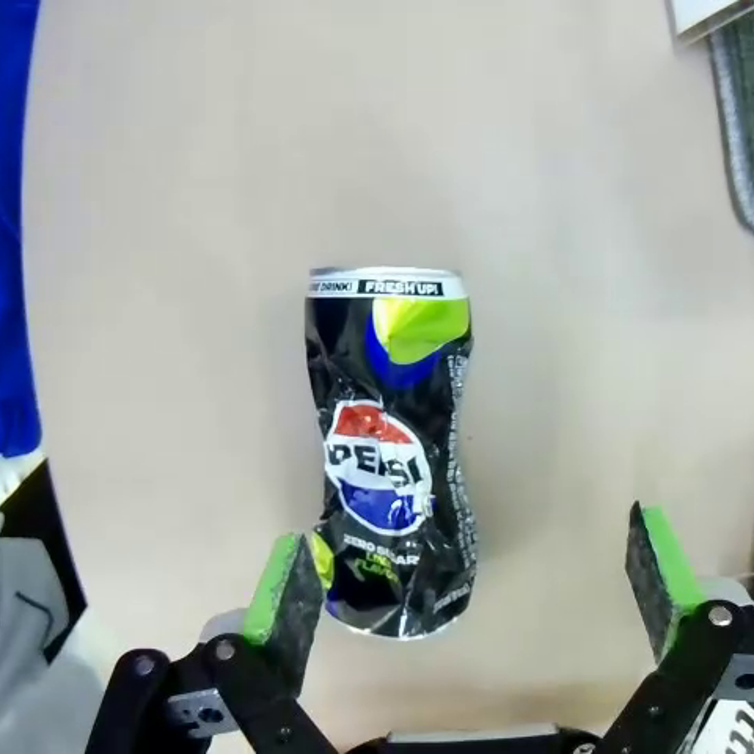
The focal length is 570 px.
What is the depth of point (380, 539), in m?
0.190
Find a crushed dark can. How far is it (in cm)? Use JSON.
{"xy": [388, 329], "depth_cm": 17.3}
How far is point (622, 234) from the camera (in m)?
0.215
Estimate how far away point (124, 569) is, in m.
0.258
